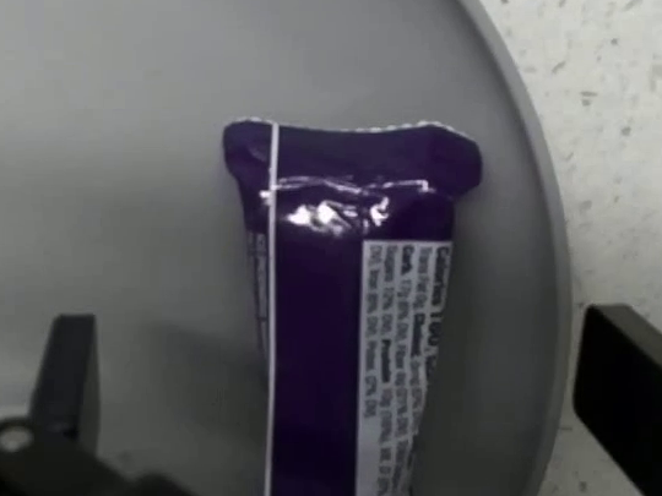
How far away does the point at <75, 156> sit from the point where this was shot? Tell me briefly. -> Maybe 6.9 in.
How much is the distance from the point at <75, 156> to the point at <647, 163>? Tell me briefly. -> About 4.9 in apart.
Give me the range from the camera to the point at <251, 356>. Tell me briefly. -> That's 7.9 in.
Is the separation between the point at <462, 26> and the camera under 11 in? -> Yes
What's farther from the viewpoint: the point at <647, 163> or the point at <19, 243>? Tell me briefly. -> I'd go with the point at <647, 163>.
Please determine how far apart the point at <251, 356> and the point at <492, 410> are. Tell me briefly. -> Just about 2.2 in.
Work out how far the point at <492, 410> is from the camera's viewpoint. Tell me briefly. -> I'd say 8.3 in.
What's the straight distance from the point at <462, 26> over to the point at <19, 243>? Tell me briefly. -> About 3.8 in.
